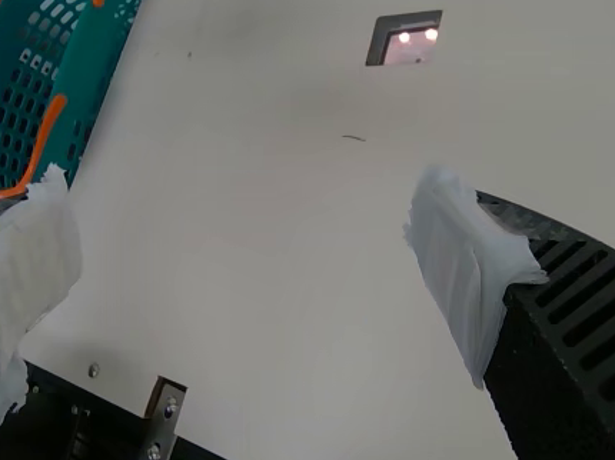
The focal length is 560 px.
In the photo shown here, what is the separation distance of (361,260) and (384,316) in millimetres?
49

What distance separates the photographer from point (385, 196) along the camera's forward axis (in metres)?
0.45

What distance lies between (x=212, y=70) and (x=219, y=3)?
0.296 feet

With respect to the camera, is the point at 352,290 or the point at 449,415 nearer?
the point at 449,415

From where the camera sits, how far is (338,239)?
1.521ft

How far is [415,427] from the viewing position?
0.39 meters

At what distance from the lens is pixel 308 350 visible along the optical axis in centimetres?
44.7

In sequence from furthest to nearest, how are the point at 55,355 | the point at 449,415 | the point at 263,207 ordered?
the point at 55,355 → the point at 263,207 → the point at 449,415

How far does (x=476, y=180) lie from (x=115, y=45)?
503 millimetres

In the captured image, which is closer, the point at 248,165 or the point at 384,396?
the point at 384,396

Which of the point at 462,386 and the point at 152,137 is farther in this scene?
the point at 152,137

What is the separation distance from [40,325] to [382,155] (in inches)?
16.91

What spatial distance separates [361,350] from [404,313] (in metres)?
0.04

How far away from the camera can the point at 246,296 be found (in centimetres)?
49.2

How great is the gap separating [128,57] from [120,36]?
1.48 inches

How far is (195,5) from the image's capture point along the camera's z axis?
65.0 centimetres

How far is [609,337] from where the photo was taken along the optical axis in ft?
0.24

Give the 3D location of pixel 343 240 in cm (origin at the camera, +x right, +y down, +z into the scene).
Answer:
(2.9, 0.8, 46.0)

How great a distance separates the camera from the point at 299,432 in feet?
1.41

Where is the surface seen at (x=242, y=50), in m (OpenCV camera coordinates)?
(-0.069, -0.191, 0.587)

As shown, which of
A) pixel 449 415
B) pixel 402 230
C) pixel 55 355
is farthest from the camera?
pixel 55 355

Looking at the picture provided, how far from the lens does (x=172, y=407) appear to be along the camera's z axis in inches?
19.53

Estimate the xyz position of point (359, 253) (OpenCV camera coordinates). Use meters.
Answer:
(0.041, 0.018, 0.450)
